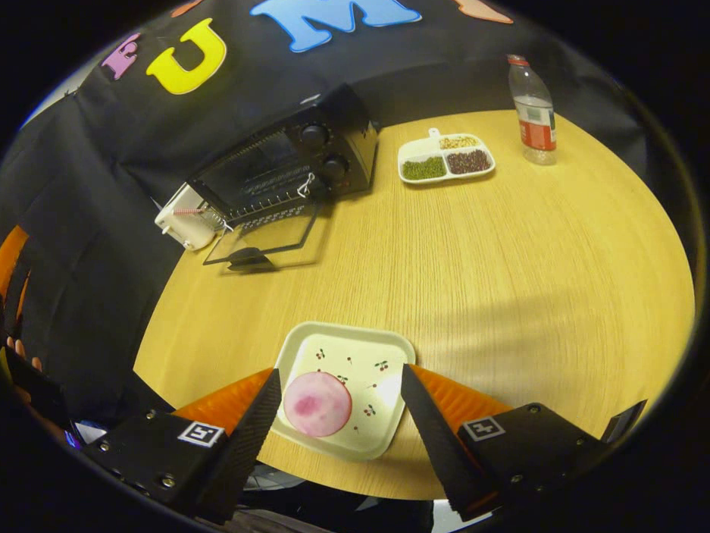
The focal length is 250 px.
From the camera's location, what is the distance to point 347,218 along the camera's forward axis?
0.379 metres

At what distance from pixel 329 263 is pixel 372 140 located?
327 mm

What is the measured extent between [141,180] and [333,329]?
100.0 centimetres

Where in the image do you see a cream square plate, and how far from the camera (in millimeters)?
[380, 349], 226 millimeters

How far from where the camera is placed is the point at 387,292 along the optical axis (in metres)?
0.269

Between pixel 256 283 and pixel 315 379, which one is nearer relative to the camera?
pixel 315 379

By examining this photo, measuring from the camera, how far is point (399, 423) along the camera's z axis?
0.171 m

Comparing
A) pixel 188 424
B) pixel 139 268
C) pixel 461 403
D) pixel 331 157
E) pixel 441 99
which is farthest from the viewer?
pixel 139 268

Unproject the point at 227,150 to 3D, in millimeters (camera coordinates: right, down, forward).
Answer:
(-198, -213, 309)

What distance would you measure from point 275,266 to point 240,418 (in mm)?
328

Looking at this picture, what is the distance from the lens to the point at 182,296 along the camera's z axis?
0.482m

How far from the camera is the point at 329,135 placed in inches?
11.57

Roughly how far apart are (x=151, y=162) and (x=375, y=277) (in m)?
0.950

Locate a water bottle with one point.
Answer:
(533, 114)

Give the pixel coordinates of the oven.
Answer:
[292, 160]

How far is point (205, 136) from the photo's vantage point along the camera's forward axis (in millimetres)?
564

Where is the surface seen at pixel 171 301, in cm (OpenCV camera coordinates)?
(-47.6, 10.1, 49.9)

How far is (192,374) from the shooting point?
1.008 ft

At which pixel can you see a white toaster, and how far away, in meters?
[182,221], 0.468 meters

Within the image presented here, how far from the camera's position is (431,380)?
0.385 feet

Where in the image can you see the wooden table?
(515, 259)

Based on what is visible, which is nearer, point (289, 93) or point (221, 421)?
point (221, 421)
